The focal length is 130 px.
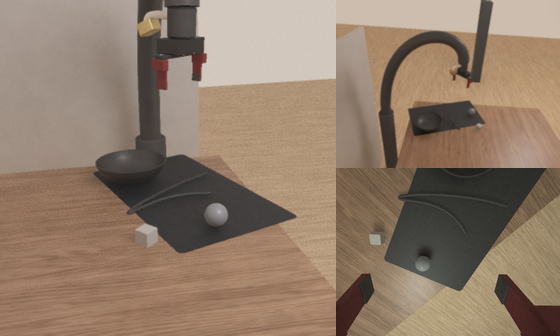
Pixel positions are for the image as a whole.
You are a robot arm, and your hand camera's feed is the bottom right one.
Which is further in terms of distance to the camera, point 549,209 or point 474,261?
point 549,209

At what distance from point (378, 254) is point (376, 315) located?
24.6 cm

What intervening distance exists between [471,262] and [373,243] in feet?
0.894

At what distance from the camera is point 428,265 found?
13.20 inches

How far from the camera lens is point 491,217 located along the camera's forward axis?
335mm

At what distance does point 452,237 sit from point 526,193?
20.2 cm

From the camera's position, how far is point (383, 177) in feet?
0.917

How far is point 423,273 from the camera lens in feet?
1.252

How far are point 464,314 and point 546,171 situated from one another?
1273mm

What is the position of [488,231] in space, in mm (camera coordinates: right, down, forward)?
(105, -55, 349)

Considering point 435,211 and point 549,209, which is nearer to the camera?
point 435,211

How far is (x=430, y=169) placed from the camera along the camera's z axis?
0.282 meters

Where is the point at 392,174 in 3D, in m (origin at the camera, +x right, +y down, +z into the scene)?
(-0.128, -0.178, 0.279)

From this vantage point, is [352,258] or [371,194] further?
[352,258]

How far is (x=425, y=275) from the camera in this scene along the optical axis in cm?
38.4

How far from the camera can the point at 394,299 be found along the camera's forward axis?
412 millimetres

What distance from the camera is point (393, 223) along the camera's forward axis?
31.9 cm
